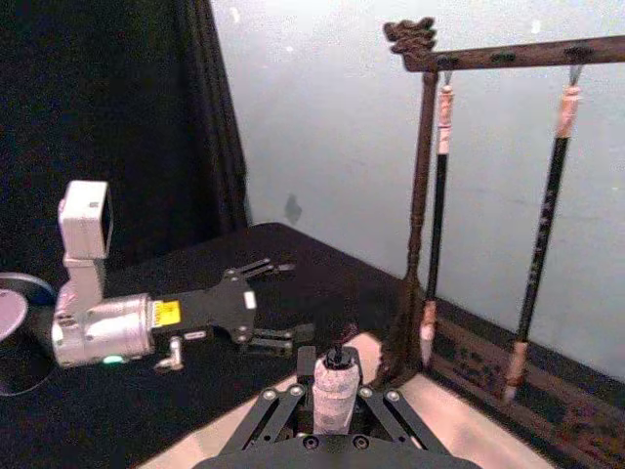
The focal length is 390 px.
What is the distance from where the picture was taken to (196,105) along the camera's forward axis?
0.884m

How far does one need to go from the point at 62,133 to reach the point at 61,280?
0.299 metres

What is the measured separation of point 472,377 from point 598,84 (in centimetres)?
29.6

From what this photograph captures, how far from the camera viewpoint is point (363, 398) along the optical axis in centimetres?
13.3

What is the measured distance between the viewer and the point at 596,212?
38.9 centimetres

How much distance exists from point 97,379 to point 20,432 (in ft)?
0.287

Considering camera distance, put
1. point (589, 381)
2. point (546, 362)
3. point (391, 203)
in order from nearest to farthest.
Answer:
point (589, 381)
point (546, 362)
point (391, 203)

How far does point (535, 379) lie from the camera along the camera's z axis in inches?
11.72

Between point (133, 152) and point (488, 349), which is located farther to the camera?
point (133, 152)

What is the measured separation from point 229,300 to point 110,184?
22.75 inches

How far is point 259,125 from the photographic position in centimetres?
85.5

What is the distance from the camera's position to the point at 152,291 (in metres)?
0.684

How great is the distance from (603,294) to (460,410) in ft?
0.651

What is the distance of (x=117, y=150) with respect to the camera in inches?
31.53

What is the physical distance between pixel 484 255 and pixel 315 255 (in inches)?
12.79

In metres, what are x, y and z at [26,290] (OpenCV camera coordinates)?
(-0.255, 0.050, 0.343)

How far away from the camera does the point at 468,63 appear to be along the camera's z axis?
0.877ft

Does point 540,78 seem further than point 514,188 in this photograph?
No

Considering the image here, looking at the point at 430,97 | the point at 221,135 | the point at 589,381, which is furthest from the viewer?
the point at 221,135

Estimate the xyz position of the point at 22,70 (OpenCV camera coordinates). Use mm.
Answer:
(-507, -290, 673)

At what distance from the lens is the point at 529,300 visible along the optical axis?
0.897ft

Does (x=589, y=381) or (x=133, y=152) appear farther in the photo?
(x=133, y=152)

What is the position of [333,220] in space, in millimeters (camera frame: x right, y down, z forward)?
(45, -28, 752)
